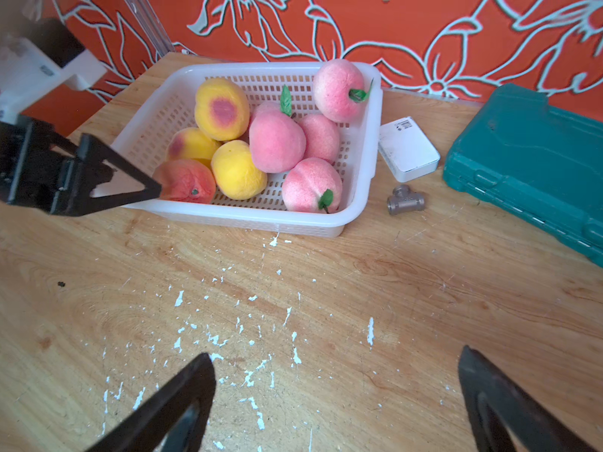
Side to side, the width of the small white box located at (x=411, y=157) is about 8 centimetres.
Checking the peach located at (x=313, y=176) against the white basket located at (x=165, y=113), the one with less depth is the peach.
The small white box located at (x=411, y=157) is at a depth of 39 centimetres.
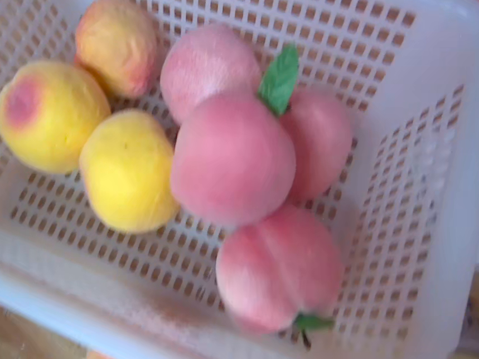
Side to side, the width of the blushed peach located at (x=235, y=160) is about 7 centimetres.
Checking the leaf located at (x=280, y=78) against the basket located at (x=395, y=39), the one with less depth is the leaf.
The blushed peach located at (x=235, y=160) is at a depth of 20 centimetres.
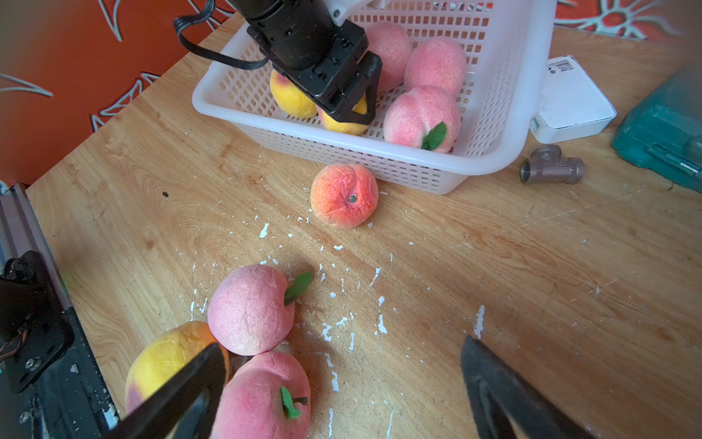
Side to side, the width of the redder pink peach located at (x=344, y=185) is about 7 centimetres.
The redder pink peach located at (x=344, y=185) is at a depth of 24 centimetres.
